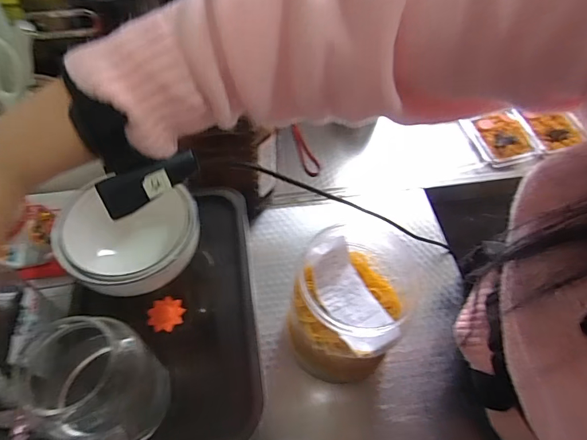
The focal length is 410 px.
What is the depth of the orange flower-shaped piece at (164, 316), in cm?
41.1
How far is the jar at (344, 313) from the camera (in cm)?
47.8
